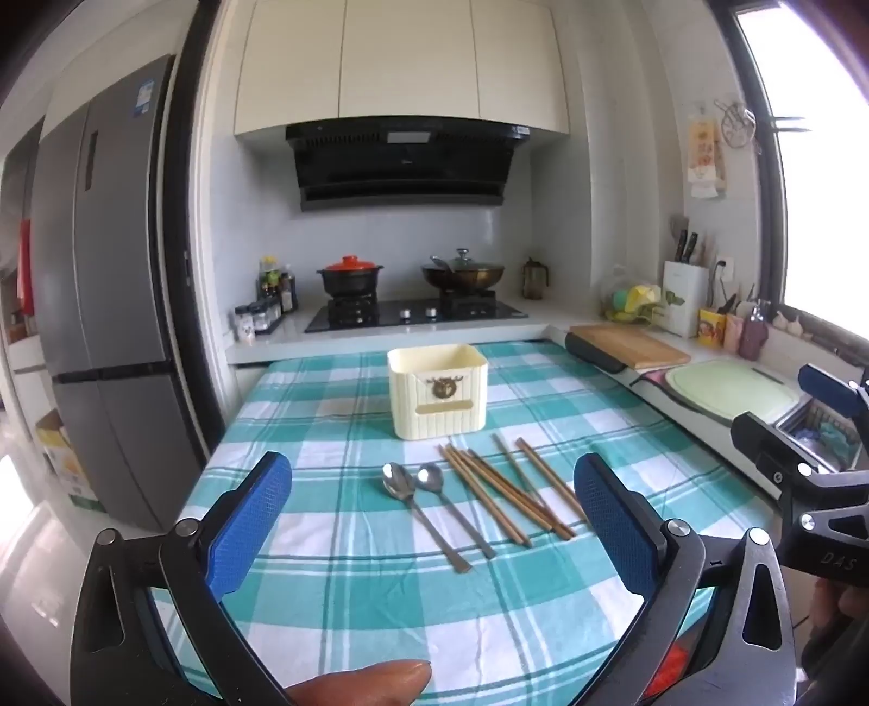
To slide the green cutting board at pixel (719, 378) to the horizontal centre of the photo, which way should it move, left or right?
Left.
Would it be wrong to say the part of the wooden board at pixel (641, 351) is in the right half of the picture?
No.
